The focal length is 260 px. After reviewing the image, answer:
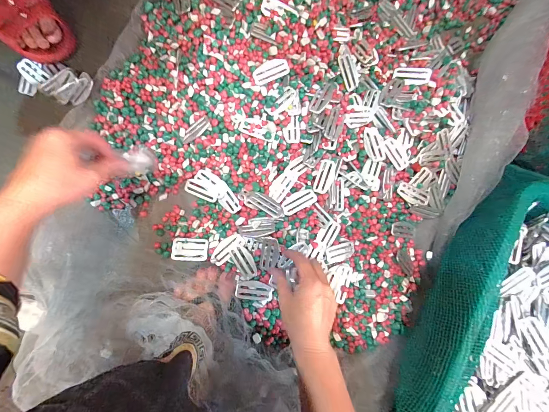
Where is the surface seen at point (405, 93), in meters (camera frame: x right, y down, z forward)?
(0.225, -0.194, 0.455)

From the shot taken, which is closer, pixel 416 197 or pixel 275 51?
pixel 275 51

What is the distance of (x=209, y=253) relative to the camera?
0.433 m

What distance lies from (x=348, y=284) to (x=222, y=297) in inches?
8.07

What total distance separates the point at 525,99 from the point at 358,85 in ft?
0.852

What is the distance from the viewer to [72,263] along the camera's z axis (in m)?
0.412

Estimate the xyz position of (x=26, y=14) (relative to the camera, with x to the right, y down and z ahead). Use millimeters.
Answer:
(-375, -290, 399)

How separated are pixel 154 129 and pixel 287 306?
1.169ft

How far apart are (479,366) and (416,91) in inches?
16.91

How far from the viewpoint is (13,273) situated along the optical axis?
0.243 m

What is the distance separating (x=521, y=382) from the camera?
0.381 metres

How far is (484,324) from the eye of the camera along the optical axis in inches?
14.40

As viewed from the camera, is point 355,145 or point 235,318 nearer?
point 235,318

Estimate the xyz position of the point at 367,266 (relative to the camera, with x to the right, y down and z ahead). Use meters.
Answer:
(0.161, 0.104, 0.457)

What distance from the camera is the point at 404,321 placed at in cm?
45.6

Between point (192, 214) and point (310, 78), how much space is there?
0.300m

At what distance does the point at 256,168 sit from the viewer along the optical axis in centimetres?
45.0

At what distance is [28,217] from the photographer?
0.248 m

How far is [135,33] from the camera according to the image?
17.68 inches

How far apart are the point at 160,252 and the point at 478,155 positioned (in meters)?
0.554
